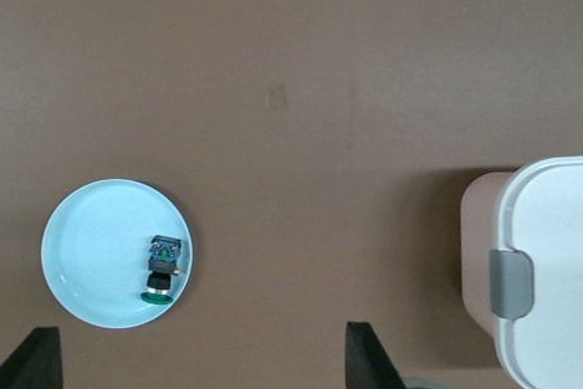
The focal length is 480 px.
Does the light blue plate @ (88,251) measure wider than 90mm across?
yep
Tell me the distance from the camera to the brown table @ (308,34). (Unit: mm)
606mm or so.
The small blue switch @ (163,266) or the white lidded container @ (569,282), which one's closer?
Looks like the white lidded container.
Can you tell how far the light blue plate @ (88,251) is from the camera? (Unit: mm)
Close to 604mm.
